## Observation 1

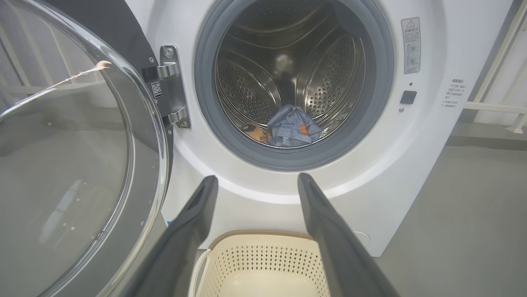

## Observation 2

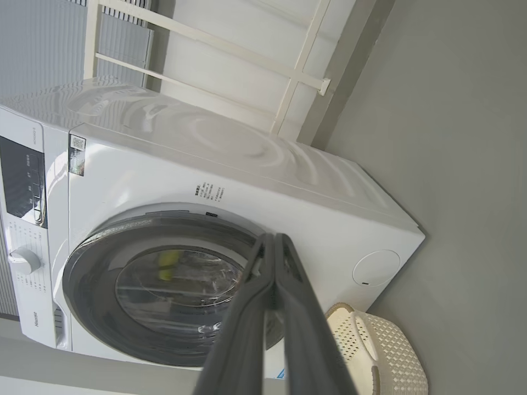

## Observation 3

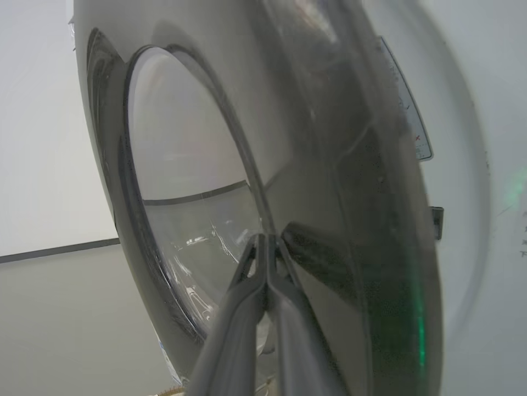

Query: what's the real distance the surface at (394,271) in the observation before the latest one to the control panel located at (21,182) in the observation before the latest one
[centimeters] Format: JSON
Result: {"estimate_cm": 70.4}
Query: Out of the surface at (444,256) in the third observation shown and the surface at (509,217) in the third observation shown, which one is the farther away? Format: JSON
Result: {"estimate": "surface at (444,256) in the third observation shown"}
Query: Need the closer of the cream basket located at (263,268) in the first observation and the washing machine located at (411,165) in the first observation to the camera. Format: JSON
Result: {"estimate": "washing machine"}
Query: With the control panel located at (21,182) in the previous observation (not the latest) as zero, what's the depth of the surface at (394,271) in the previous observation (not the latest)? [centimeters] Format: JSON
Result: {"estimate_cm": 13.3}
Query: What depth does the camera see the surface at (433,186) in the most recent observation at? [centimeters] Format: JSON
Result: {"estimate_cm": 14.3}
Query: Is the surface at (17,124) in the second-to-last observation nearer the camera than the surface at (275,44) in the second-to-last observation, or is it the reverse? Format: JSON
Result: {"estimate": "surface at (17,124) in the second-to-last observation"}
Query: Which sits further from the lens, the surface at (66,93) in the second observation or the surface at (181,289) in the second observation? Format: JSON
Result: {"estimate": "surface at (181,289) in the second observation"}
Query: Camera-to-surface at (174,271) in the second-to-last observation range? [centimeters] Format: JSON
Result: {"estimate_cm": 56.3}
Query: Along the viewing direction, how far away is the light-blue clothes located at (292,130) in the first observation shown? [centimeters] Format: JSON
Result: {"estimate_cm": 48.5}
